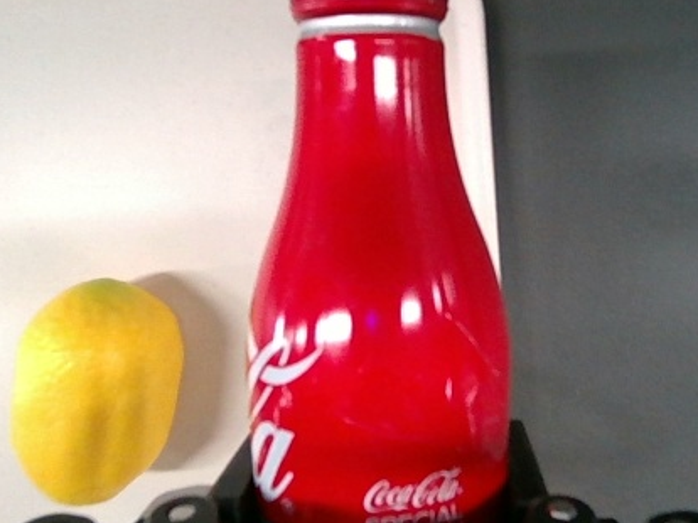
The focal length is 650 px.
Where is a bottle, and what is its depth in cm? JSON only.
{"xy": [378, 338], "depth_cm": 10.5}
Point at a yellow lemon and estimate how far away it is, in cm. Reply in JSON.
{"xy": [98, 375], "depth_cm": 21.1}
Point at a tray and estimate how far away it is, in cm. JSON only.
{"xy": [86, 105], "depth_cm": 24.1}
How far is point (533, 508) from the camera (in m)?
0.107
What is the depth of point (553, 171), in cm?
24.4
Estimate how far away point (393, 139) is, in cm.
10.7
